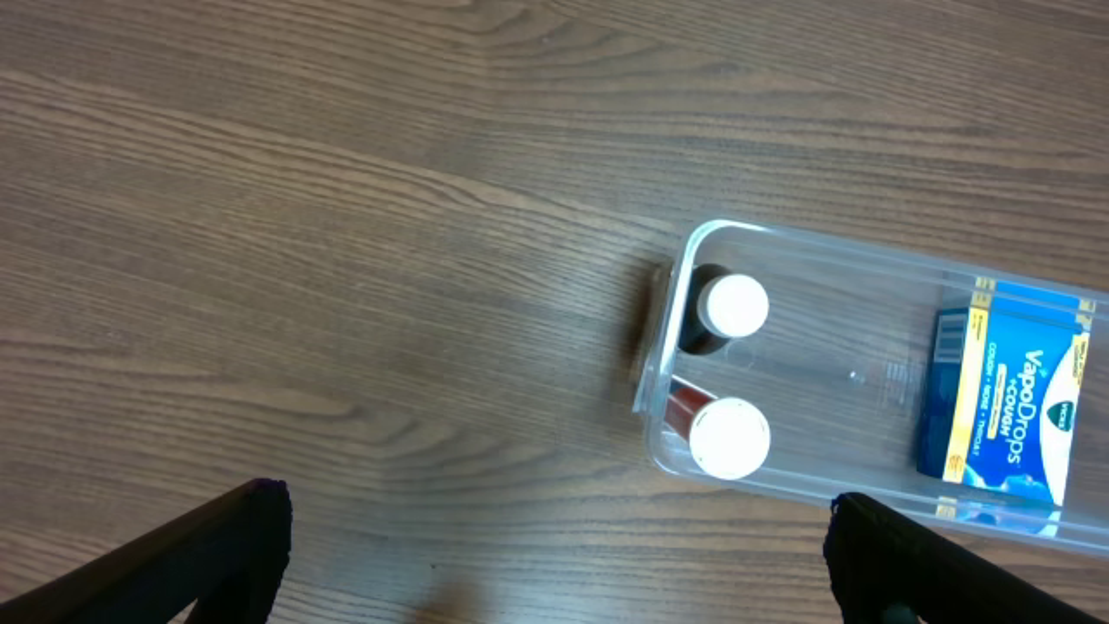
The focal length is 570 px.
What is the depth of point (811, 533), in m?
0.379
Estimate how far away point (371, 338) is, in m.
0.365
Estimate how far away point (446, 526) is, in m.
0.365
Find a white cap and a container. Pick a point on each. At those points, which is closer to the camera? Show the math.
White cap: pixel (730, 432), depth ≈ 22.3 cm
Container: pixel (834, 361), depth ≈ 38.2 cm
Comparison: 22.3 < 38.2
Closer: white cap
